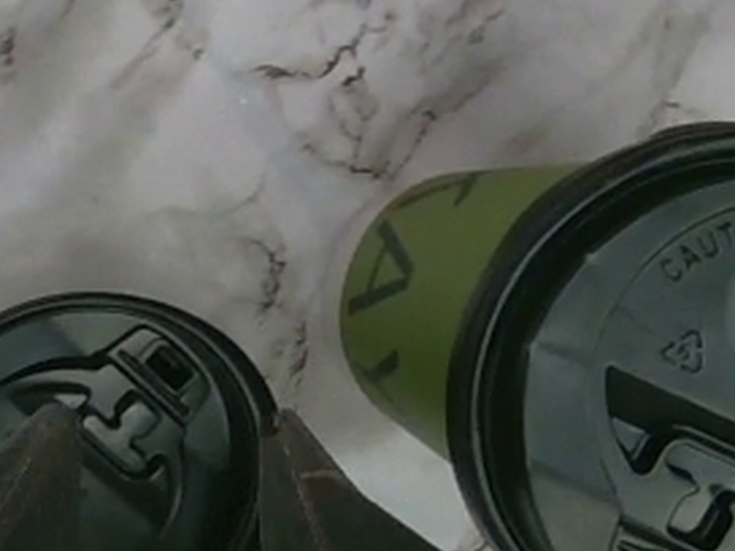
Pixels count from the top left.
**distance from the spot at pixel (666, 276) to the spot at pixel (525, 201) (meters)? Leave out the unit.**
0.037

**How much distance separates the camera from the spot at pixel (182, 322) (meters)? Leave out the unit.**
0.242

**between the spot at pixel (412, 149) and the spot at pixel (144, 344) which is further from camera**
spot at pixel (412, 149)

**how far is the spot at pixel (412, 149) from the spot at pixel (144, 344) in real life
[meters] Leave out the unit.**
0.087

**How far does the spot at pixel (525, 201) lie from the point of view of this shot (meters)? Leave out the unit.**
0.197

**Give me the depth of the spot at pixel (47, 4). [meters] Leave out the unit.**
0.227

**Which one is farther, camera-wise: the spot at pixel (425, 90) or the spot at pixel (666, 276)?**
spot at pixel (425, 90)

